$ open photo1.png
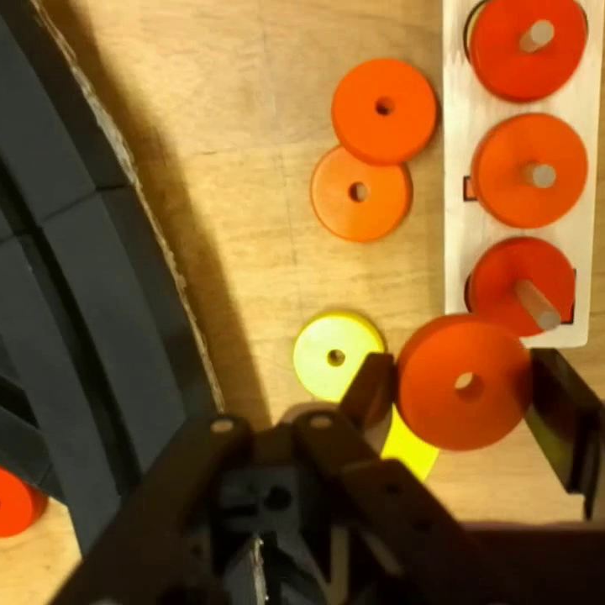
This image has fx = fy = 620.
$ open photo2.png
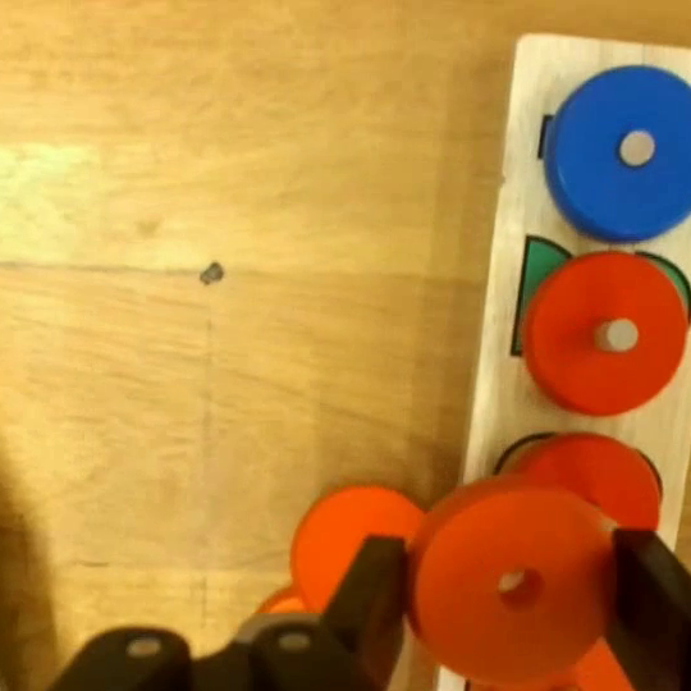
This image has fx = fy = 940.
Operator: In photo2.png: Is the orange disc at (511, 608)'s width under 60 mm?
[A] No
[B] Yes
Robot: B
